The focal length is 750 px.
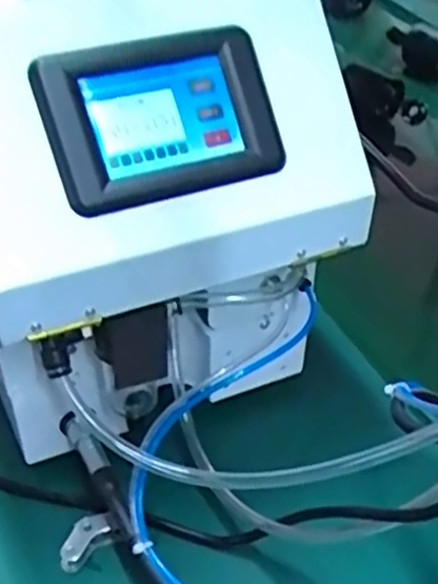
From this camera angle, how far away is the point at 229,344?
19.94 inches

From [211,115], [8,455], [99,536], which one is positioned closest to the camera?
[211,115]

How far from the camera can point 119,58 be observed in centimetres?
38.0

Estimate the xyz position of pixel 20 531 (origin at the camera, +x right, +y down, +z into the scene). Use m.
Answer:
(-0.128, 0.153, 0.465)

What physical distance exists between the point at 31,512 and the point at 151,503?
82 millimetres

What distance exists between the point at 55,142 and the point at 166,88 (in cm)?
6.4

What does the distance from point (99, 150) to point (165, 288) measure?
0.077 meters

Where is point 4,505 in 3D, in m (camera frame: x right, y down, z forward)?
(-0.143, 0.141, 0.484)

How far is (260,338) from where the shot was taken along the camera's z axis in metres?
0.516

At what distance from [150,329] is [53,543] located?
0.518ft

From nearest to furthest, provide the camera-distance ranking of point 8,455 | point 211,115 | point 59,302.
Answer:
point 59,302 → point 211,115 → point 8,455

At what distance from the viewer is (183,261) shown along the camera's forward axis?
0.385 metres

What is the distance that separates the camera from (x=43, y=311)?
0.359 meters

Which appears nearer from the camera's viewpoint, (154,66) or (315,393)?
(154,66)

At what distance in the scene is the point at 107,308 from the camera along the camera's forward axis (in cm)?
38.3

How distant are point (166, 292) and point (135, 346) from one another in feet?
0.114

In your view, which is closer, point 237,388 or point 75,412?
point 75,412

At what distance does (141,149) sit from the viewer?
380 millimetres

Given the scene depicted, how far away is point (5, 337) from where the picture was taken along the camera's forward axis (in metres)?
0.363

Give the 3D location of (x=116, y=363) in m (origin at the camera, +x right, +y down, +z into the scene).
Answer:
(-0.056, 0.039, 0.407)

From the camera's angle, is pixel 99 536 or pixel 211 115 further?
pixel 99 536

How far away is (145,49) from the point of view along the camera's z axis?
0.385 meters

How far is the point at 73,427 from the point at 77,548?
7.7cm
